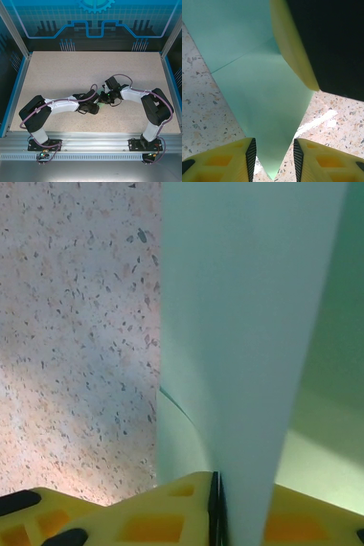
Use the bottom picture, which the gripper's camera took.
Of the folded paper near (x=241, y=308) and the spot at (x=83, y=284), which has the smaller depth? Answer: the folded paper near (x=241, y=308)
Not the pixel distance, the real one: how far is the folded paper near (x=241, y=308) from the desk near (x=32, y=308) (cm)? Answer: 12.1 cm
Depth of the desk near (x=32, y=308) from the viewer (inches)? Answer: 7.2 in
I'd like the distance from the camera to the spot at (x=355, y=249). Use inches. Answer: 3.2 in
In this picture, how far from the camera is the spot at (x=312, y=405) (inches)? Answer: 4.0 in
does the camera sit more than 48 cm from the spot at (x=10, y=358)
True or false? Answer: false
